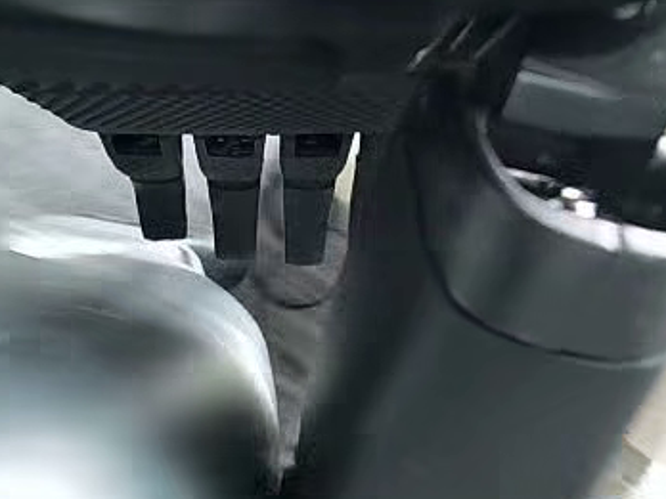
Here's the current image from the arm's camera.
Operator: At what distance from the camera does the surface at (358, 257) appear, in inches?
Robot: The camera is 2.8 in from the surface at (358, 257).
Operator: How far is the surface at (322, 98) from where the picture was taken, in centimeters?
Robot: Around 7.6 cm.
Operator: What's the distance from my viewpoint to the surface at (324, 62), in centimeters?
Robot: The surface at (324, 62) sits about 6.4 cm away.
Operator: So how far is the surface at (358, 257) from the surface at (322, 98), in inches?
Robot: About 0.9 in.
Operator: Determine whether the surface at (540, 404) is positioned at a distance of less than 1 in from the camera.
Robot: no
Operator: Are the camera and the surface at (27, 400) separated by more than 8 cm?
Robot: yes
